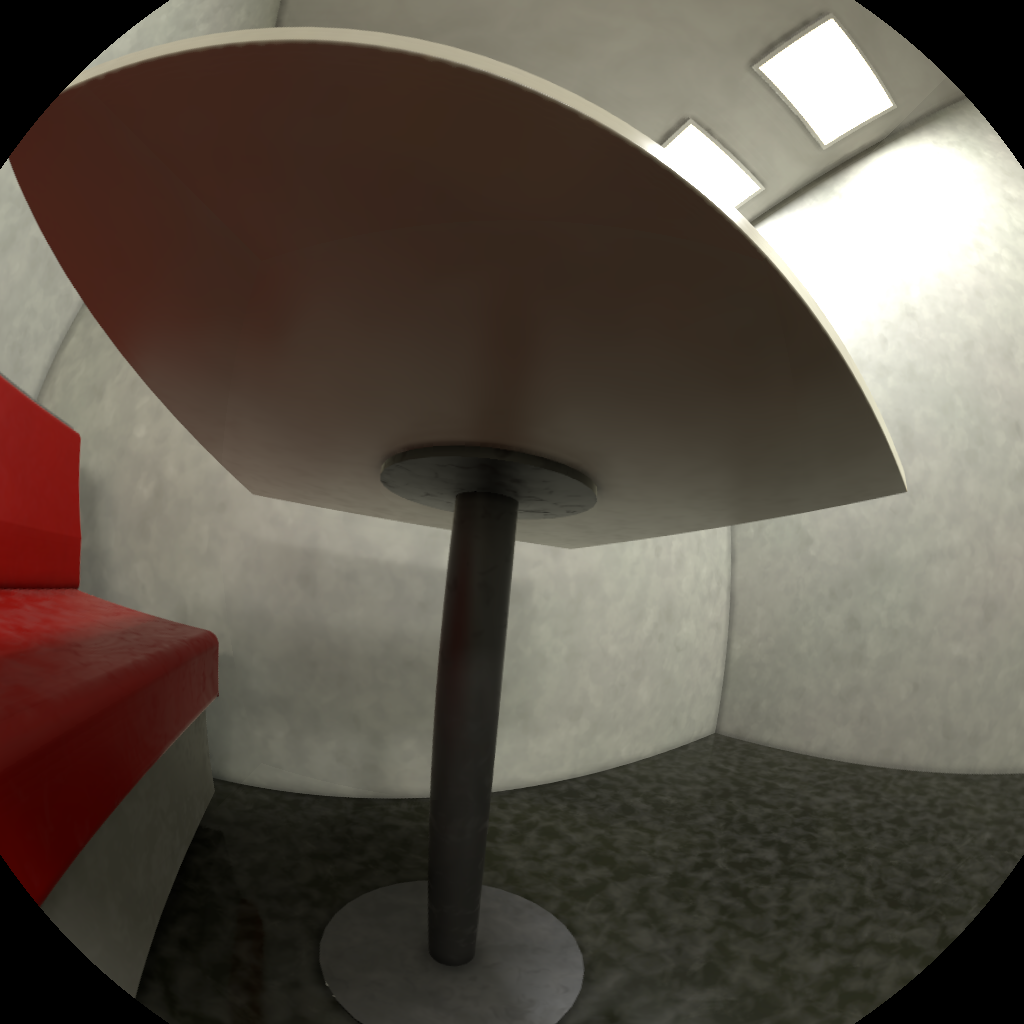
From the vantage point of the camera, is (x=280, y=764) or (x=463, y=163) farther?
(x=280, y=764)

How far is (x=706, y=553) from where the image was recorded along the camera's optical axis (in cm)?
139.7

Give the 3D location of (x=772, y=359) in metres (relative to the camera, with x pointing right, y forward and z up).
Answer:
(0.126, 0.138, 0.074)

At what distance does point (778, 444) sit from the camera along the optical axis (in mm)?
220

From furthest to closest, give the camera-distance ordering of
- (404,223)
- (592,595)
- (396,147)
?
(592,595) → (404,223) → (396,147)

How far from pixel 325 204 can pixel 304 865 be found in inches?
35.78

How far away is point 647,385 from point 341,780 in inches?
41.40

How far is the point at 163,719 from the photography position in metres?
0.28

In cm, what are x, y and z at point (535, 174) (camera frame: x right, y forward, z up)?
(0.7, 7.7, 9.9)

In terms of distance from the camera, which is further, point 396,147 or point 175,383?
point 175,383

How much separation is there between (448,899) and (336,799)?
61.4cm

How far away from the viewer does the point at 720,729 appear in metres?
1.28

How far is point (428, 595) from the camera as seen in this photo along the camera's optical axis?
90.0 cm

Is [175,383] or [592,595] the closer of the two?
[175,383]

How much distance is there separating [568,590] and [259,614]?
33.27 inches

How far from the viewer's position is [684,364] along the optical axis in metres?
0.16

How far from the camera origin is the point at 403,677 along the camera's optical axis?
0.83 meters

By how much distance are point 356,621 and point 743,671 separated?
4.942ft

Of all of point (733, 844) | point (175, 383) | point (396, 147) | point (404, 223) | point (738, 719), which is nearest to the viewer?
point (396, 147)

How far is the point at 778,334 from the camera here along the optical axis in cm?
12.1

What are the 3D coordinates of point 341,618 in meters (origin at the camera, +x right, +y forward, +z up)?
(-0.407, 0.798, -0.254)

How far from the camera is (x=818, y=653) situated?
990 millimetres

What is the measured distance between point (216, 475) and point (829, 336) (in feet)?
3.45
